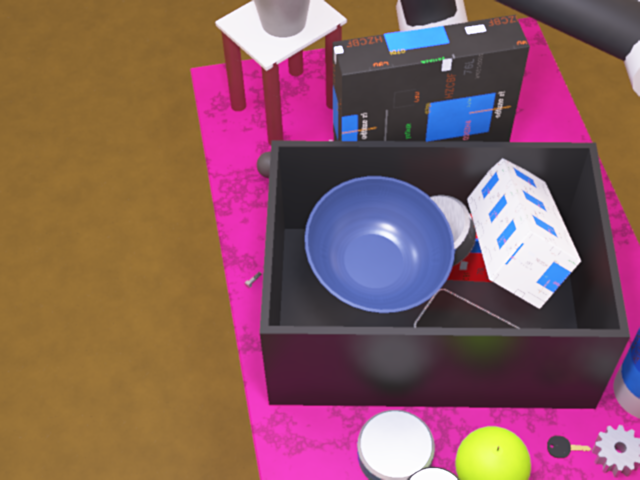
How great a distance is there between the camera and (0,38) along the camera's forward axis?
2833 mm

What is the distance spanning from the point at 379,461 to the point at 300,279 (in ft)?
0.900

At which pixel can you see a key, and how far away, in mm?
[562,447], 1148 mm

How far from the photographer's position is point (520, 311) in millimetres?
1251

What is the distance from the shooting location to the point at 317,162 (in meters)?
1.214

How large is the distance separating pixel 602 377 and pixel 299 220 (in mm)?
429

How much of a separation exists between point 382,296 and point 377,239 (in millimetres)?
72

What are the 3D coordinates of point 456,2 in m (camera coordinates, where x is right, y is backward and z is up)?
(0.177, -1.318, 0.308)

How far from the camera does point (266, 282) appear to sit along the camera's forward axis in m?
1.083

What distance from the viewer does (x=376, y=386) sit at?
44.93 inches

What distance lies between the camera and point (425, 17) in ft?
4.191

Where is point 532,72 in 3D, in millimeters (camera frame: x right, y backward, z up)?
(311, -1485, 245)

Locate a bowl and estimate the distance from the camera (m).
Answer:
[379, 244], 1.158 m

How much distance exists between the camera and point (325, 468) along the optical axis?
1141mm

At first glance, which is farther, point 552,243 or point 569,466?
point 569,466

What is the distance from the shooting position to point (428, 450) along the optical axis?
3.656 ft

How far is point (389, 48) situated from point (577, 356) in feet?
1.286

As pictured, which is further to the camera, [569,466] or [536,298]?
[569,466]

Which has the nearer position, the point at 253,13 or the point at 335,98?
the point at 335,98
